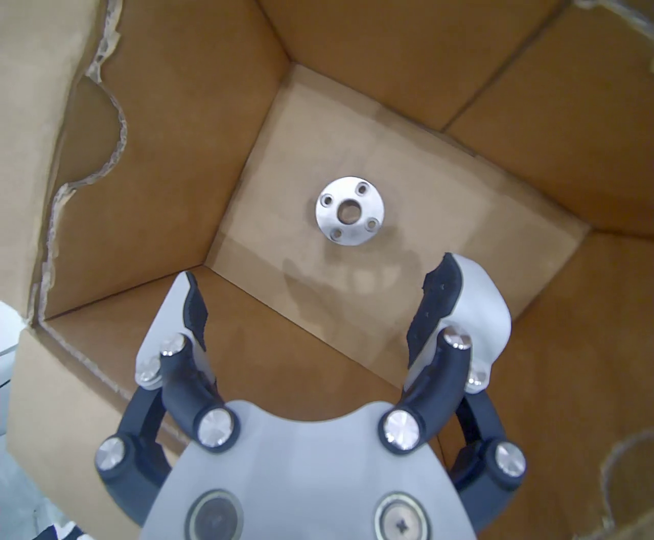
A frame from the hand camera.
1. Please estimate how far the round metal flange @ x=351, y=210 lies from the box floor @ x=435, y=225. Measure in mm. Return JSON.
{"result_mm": 74}
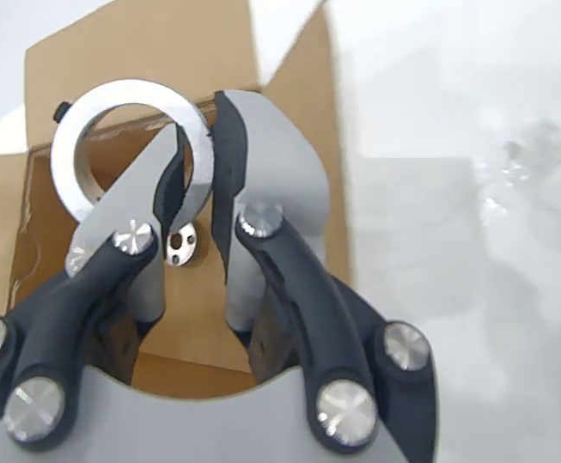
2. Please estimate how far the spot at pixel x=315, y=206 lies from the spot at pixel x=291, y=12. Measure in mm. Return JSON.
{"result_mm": 443}
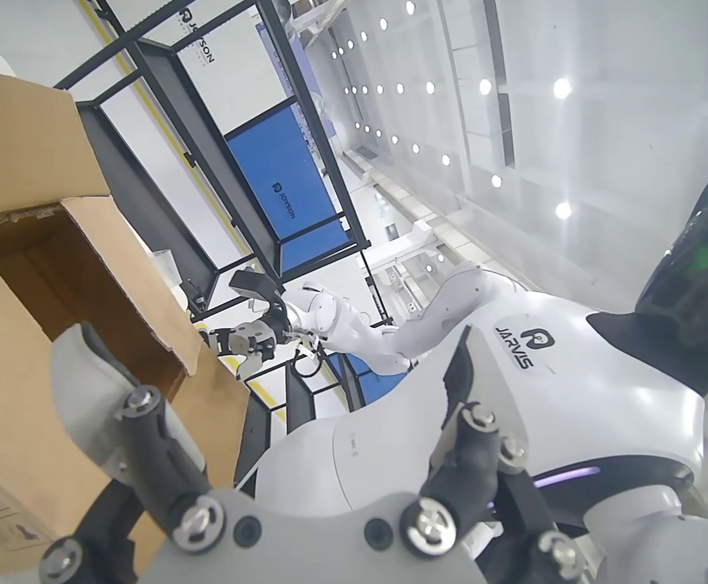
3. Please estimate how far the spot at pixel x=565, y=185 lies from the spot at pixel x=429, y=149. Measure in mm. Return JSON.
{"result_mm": 2601}
